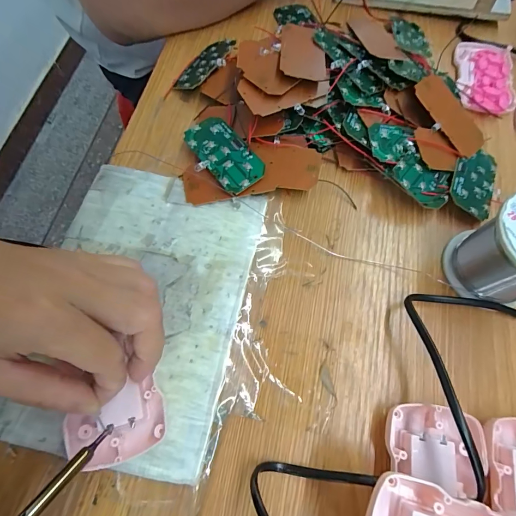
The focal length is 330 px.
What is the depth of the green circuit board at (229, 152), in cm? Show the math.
Opposite edges: (194, 124), (251, 186)
Actual size ≈ 6.8 cm
Size in pixels = √((251 − 194)² + (186 − 124)²) = 84 px
Distance from the camera = focal length × actual size / size in pixels = 330 × 6.8 / 84 = 26.7 cm
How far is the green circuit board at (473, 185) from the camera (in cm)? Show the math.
Opposite edges: (481, 150), (468, 213)
Actual size ≈ 5.3 cm
Size in pixels = √((481 − 468)² + (213 − 150)²) = 64 px
Distance from the camera = focal length × actual size / size in pixels = 330 × 5.3 / 64 = 27.3 cm
